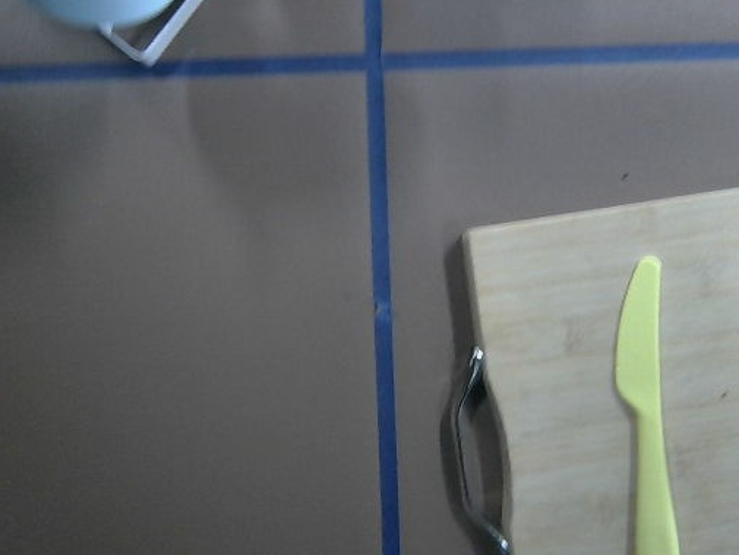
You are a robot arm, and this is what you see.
[request] Give the depth of pixel <726, 360> relative to the camera. In cm, please. Answer in JSON.
[reply] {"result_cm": 36.3}
[request] Along the viewing direction, how far away is pixel <182, 510> (cm)? Answer in JSON.
[reply] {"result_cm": 36.8}
[request] how far away is pixel <119, 114> from the camera in this shot
In cm, please. Answer in JSON.
[reply] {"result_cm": 36.6}
[request] Check: pixel <34, 353> nearer than 50 cm to camera? Answer in JSON.
[reply] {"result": true}
[request] Compute the norm of the vector from pixel <726, 360> to pixel <5, 109>. In cm, please. Answer in JSON.
[reply] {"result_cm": 40.9}
[request] Please tell me the depth of pixel <5, 109> as seen from the camera. In cm, please. Answer in JSON.
[reply] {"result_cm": 36.3}
[request] What is the depth value of pixel <370, 277> (cm)? Answer in JSON.
[reply] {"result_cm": 37.1}
[request] I want to know how far pixel <454, 431> is from the camera. In cm, please. Answer in JSON.
[reply] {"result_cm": 37.2}
